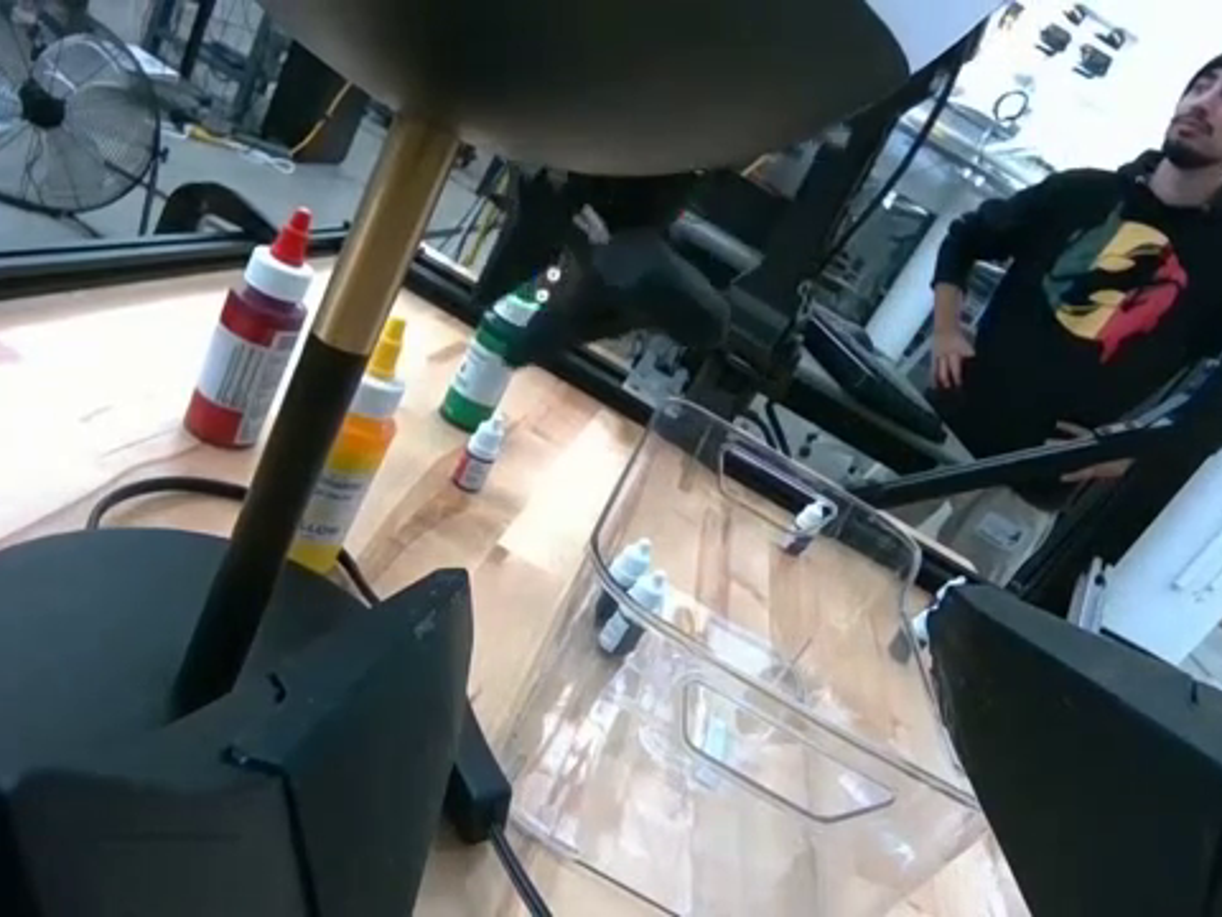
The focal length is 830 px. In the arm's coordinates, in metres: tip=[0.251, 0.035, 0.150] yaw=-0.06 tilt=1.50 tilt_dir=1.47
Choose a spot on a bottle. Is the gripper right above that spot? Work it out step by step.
Bottle: pixel (263, 314)
Spot straight below the gripper: below the picture
Error right in the picture ≈ -0.150 m
Error up in the picture ≈ 0.295 m
Picture right, in the arm's axes = (cos(yaw), sin(yaw)) = (cos(-0.06), sin(-0.06)) = (0.998, -0.060)
Picture up, in the arm's axes = (-sin(yaw), cos(yaw)) = (0.060, 0.998)
Move = error right * picture right + error up * picture up = -0.150 * (0.998, -0.060) + 0.295 * (0.060, 0.998) = (-0.132, 0.303) m
Goal = tip + move = (0.251, 0.035) + (-0.132, 0.303) = (0.119, 0.338) m
Distance to move = sqrt((-0.132)^2 + 0.303^2) = 0.331 m
Lined up (within 0.02 m)? 0.331 >= 0.02, so no
